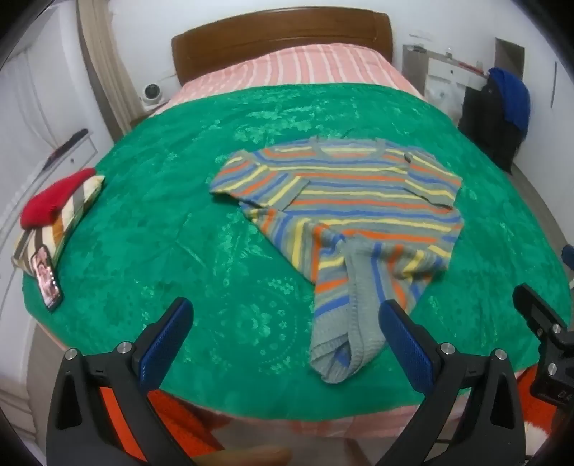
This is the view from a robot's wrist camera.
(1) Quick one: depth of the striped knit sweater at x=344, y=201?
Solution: About 32cm.
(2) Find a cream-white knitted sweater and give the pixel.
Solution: Not in frame.
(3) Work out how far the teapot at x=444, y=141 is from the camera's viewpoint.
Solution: Not in frame.
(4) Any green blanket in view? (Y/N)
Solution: Y.
